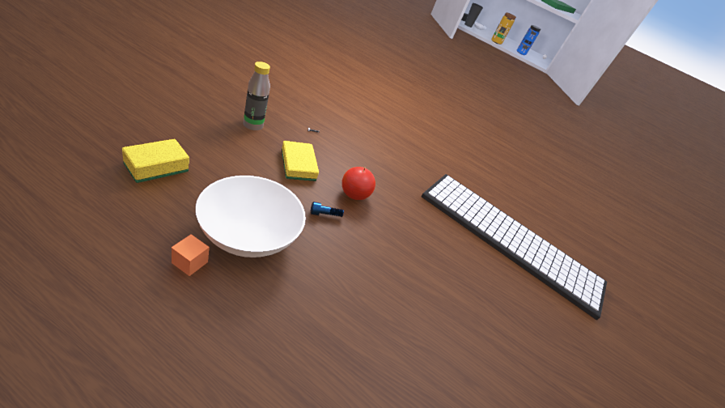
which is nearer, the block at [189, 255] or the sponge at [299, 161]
block
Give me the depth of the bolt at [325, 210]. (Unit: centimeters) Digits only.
74.2
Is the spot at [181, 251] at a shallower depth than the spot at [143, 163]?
Yes.
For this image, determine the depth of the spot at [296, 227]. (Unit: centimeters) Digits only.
66.2
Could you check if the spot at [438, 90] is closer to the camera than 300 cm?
Yes.
